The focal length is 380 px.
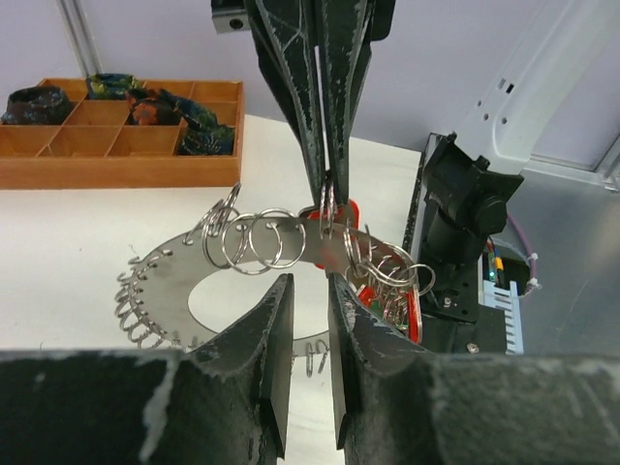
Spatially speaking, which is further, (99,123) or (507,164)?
(99,123)

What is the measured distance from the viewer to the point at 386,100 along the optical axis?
687 millimetres

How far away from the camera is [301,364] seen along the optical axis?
0.360 metres

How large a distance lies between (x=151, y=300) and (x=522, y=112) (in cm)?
31.7

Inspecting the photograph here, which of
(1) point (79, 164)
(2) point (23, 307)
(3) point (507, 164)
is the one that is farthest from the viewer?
(1) point (79, 164)

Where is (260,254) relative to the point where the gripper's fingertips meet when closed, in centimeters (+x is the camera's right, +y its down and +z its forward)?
(-2.0, -1.0, 0.4)

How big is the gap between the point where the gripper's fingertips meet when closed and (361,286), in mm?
23

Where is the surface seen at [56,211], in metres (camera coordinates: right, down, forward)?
(-0.336, -0.026, 0.485)

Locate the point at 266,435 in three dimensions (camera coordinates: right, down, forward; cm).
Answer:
(-0.9, 3.6, 6.7)

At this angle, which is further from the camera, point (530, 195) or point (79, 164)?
point (530, 195)

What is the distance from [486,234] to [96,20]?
2.708ft

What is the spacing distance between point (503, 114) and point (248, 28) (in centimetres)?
24.7

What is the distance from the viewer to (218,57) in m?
0.722

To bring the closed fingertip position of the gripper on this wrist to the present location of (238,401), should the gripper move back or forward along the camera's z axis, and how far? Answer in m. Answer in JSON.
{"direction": "back", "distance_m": 0.101}

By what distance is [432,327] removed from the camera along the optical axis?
39.4 centimetres

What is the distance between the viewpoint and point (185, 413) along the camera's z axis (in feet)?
0.114

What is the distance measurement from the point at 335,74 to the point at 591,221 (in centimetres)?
58.0

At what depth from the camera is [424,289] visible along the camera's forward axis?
41.6 cm

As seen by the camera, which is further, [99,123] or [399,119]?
[399,119]

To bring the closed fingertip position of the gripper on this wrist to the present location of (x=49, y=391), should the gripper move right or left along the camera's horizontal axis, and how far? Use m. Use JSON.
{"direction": "left", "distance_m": 0.020}

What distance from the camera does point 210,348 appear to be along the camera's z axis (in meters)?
0.079

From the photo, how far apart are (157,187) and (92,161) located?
86 mm

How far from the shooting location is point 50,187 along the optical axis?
0.513 meters

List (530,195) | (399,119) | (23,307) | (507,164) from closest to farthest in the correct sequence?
(507,164) < (23,307) < (530,195) < (399,119)

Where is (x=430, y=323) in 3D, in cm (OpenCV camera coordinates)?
(12.1, 9.6, 39.8)

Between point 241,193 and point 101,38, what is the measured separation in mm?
530

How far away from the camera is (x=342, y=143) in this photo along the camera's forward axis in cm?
13.3
